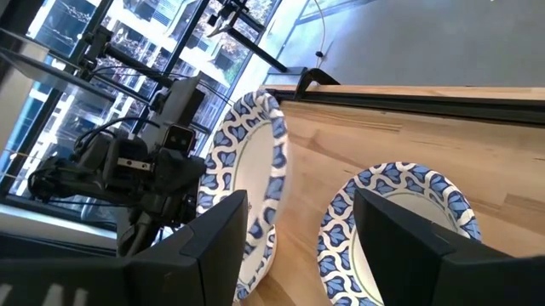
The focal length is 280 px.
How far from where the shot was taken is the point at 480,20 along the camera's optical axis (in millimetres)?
1296

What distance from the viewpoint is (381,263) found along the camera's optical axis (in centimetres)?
8.3

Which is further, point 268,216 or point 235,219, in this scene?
point 268,216

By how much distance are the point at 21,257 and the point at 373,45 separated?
135.25 inches

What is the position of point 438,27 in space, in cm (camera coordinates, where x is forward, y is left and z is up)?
(147.3, -86.6, 67.3)

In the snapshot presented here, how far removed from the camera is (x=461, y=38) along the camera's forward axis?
133.3cm

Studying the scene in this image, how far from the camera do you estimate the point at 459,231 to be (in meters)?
0.25

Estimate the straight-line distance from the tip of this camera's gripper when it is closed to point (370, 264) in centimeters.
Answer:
3.3

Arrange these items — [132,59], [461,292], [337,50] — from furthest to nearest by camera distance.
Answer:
[337,50] → [132,59] → [461,292]

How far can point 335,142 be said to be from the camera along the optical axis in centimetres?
48.0

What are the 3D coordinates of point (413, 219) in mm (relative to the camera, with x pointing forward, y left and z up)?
(76, -38, -19)

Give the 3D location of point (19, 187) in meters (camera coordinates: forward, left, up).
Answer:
(2.746, 2.596, -0.350)

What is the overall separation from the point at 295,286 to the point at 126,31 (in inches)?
137.23

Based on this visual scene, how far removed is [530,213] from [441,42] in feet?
4.83

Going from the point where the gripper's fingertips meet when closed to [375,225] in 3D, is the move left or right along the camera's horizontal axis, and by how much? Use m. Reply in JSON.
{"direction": "right", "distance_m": 0.020}

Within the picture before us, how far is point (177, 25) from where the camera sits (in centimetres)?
323.2

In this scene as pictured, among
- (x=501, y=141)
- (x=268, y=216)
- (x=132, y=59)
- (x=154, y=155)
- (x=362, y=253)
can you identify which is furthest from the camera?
(x=132, y=59)

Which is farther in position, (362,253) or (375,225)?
(362,253)

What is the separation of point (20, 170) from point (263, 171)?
3525 millimetres

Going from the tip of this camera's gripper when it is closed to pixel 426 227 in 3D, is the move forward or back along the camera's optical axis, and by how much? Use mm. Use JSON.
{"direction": "back", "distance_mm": 38}

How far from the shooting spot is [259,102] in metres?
0.29

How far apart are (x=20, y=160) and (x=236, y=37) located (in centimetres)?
246.2

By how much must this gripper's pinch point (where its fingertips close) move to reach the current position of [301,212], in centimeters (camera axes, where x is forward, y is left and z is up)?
(36.1, -3.0, -8.4)

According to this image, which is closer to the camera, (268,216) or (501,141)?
(268,216)

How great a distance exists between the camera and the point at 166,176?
390 mm

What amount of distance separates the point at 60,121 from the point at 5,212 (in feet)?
3.23

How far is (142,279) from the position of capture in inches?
1.53
